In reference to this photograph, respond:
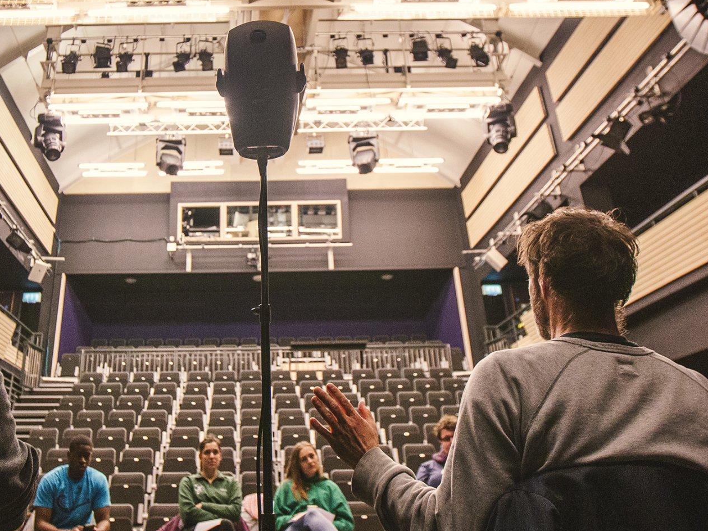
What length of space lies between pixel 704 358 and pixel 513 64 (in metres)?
5.26

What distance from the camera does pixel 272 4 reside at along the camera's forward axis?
226 inches

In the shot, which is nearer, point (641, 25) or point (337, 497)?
point (337, 497)

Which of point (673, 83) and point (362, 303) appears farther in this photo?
point (362, 303)

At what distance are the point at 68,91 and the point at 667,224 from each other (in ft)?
24.7

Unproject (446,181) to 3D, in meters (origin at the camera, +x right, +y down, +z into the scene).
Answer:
(1.83, -1.78, 13.29)

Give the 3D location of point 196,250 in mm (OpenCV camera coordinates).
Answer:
(-3245, -311, 12137)

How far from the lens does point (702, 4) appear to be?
5.63 m

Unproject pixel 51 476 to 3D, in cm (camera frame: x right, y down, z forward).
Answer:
(-184, 128, 353)

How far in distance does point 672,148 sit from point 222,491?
270 inches

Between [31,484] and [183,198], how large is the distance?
1185cm

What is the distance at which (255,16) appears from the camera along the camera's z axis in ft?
20.4

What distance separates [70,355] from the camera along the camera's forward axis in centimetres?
1091

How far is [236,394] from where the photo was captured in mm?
8768

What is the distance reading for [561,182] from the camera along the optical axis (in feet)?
28.1

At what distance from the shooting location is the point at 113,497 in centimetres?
508

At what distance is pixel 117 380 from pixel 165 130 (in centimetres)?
409

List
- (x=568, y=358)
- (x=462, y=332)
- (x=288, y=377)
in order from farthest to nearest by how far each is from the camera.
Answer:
(x=462, y=332)
(x=288, y=377)
(x=568, y=358)

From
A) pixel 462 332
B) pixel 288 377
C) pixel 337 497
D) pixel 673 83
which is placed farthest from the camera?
pixel 462 332

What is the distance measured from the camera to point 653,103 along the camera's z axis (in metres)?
6.84

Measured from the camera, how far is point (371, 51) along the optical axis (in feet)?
27.9

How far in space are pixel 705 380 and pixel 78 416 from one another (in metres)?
7.10

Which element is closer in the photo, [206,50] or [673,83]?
[673,83]
